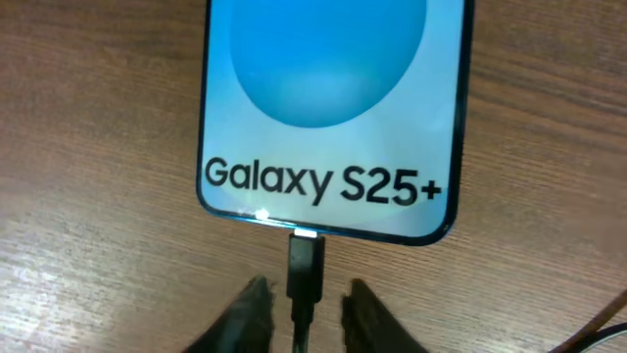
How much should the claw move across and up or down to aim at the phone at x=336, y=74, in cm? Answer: right: 0.7 and up: 6.1
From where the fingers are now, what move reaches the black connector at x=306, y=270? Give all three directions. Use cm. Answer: left: 0.1, up: 1.2 and back: 0.3
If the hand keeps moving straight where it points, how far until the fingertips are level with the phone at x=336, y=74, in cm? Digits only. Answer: 1.2
